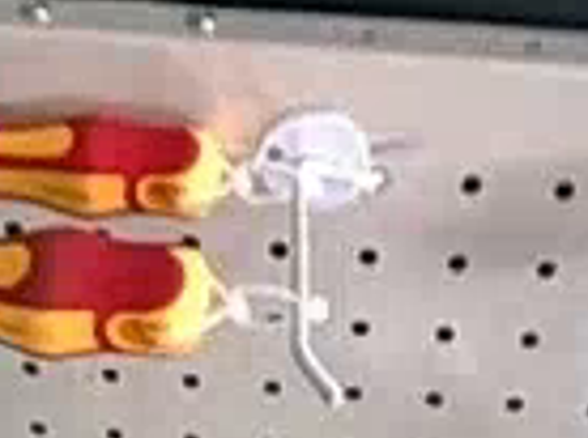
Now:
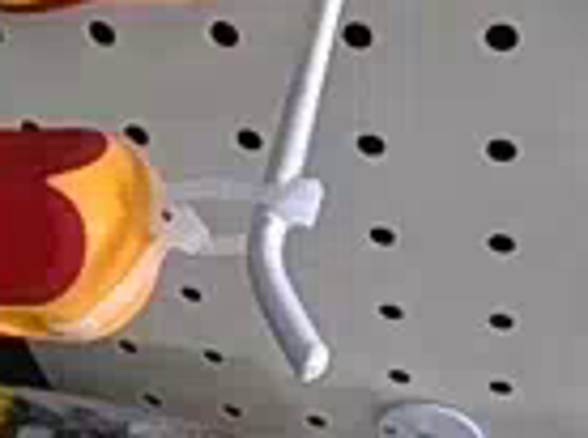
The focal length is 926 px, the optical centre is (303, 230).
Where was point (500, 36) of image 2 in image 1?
[367, 256]
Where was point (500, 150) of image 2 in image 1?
[359, 329]
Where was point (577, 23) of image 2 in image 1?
[413, 250]
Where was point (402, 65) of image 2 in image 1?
[306, 270]
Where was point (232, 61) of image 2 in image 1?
hidden
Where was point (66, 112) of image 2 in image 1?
hidden
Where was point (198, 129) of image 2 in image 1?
hidden
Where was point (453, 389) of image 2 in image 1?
out of view
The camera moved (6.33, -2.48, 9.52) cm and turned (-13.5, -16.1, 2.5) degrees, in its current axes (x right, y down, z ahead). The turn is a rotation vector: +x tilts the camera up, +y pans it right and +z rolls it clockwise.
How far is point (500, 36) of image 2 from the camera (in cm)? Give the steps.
Match in image 1: (367, 256)
Lens distortion: small
Without the rotation = (367, 256) rotated by (13.5, 16.1, -2.5) degrees = (643, 19)
Shift in x = 643 − 500 = 143 px
Pixels from centre = 643 − 303 = 340 px
Depth = (focal length × move right − pixels from centre × move ahead) ÷ shift = (926 × 6.33 − 340 × 9.52) ÷ 143 = (5861.58 − 3236.8) ÷ 143 = 2624.78 ÷ 143 = 18.4 cm
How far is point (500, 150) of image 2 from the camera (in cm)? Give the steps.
Match in image 1: (359, 329)
Lens distortion: small
Without the rotation = (359, 329) rotated by (13.5, 16.1, -2.5) degrees = (633, 99)
Shift in x = 633 − 500 = 133 px
Pixels from centre = 633 − 303 = 330 px
Depth = (focal length × move right − pixels from centre × move ahead) ÷ shift = (926 × 6.33 − 330 × 9.52) ÷ 133 = (5861.58 − 3141.6) ÷ 133 = 2719.98 ÷ 133 = 20.5 cm
